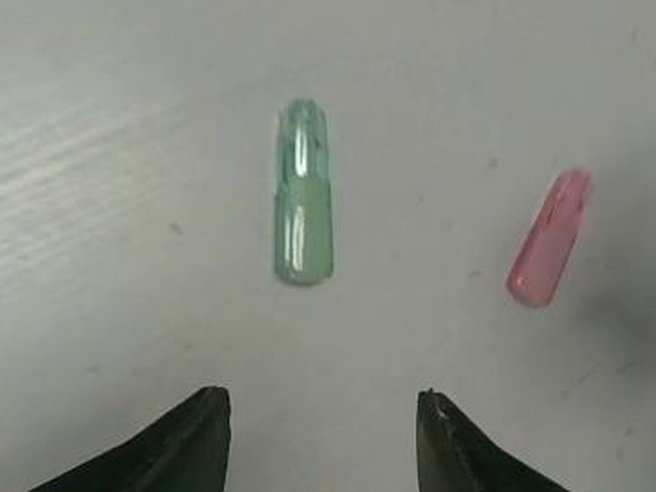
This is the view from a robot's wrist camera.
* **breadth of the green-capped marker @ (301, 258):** 2.6 centimeters
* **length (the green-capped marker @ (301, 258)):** 9.0 centimeters
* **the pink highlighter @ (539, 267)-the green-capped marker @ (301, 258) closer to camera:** the green-capped marker
